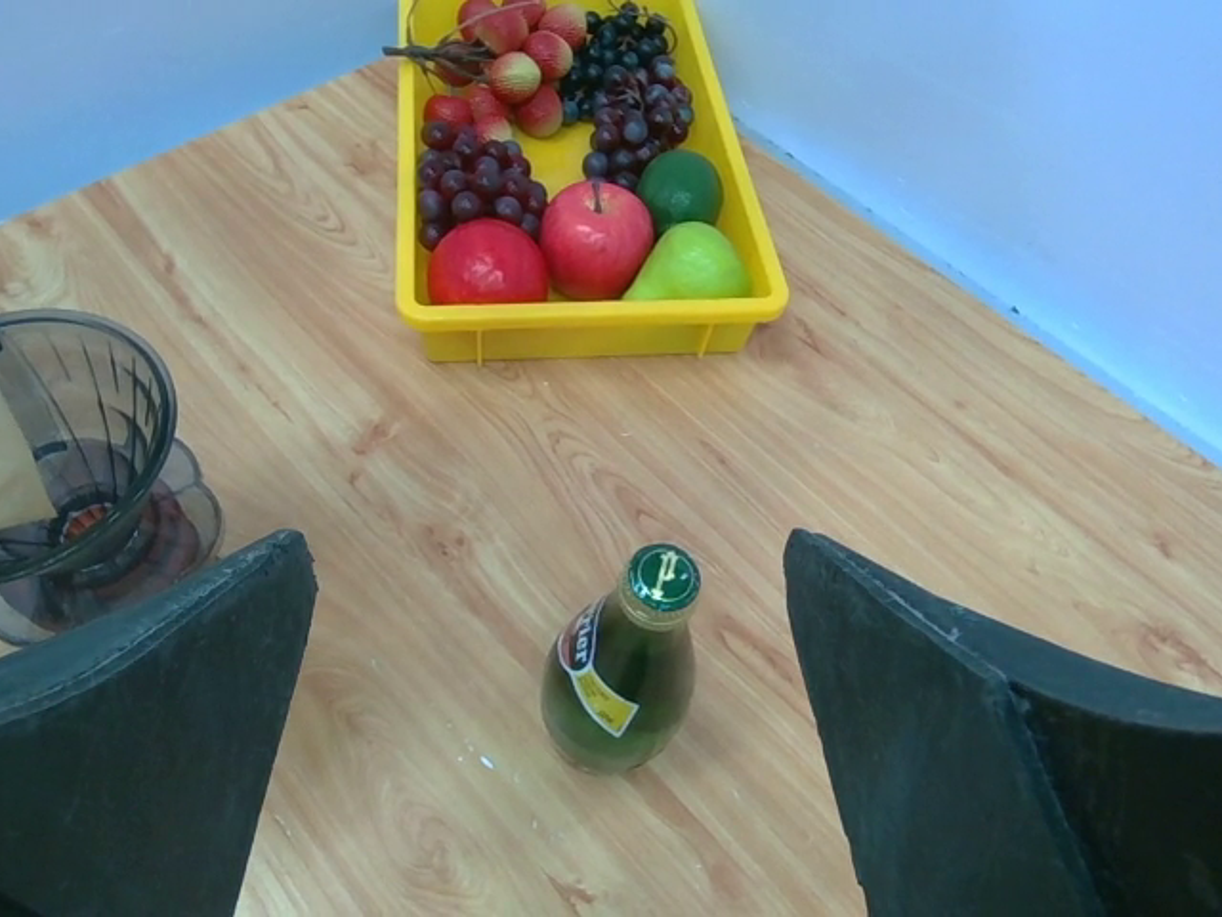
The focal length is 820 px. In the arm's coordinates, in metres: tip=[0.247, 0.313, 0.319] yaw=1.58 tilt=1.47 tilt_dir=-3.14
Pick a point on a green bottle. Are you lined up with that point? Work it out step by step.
Green bottle: pixel (617, 667)
Going straight down, the gripper lands at: (501, 837)
Offset right in the image ~ 0.040 m
Offset up in the image ~ 0.039 m
Image right, in the arm's axes = (cos(yaw), sin(yaw)) = (cos(1.58), sin(1.58)) = (-0.009, 1.000)
Image up, in the arm's axes = (-sin(yaw), cos(yaw)) = (-1.000, -0.009)
Move = offset right * image right + offset up * image up = 0.040 * (-0.009, 1.000) + 0.039 * (-1.000, -0.009) = (-0.039, 0.040) m
Goal = tip + move = (0.247, 0.313) + (-0.039, 0.040) = (0.208, 0.353) m
Length of the move = sqrt((-0.039)**2 + 0.040**2) = 0.056 m
Lined up (within 0.02 m)? 0.056 >= 0.02, so no
